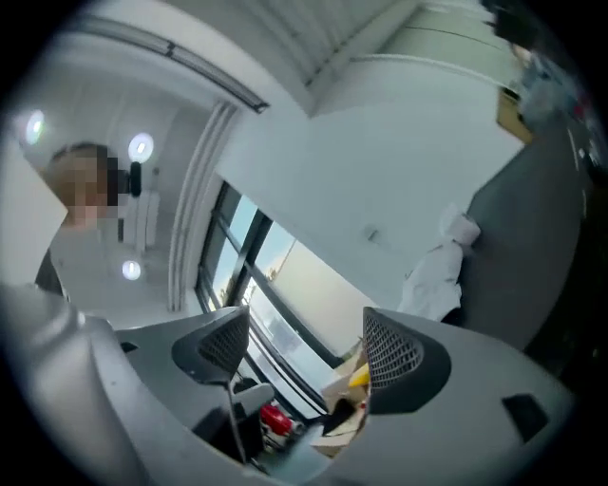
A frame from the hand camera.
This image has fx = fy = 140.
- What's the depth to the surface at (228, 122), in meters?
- 2.5 m
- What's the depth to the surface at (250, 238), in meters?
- 2.1 m
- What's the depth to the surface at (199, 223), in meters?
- 3.1 m
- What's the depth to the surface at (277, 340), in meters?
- 1.8 m
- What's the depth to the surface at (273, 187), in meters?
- 1.6 m
